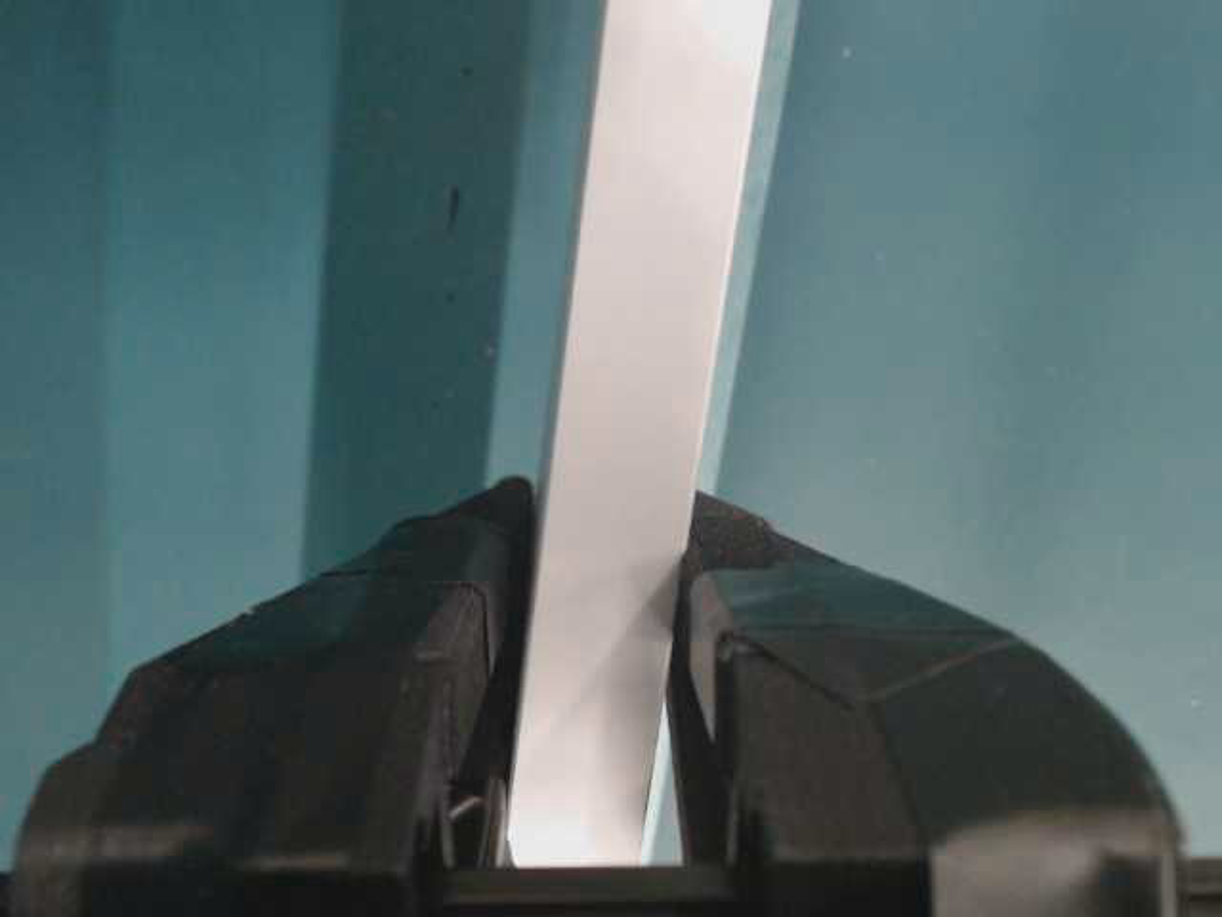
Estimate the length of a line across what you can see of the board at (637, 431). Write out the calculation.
Actual size ≈ 1.4 cm
Edge pixels: (557, 420), (700, 440)
Size in pixels = √((700 - 557)² + (440 - 420)²) = 144 px
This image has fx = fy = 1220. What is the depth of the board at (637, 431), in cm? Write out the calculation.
Distance from the camera = focal length · actual size / size in pixels = 1220 · 1.4 / 144 = 11.9 cm
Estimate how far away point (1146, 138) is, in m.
0.21
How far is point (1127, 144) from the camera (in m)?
0.21
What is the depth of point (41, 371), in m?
0.21
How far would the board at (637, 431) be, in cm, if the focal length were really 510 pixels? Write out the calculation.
Distance from the camera = focal length · actual size / size in pixels = 510 · 1.4 / 144 = 5.0 cm
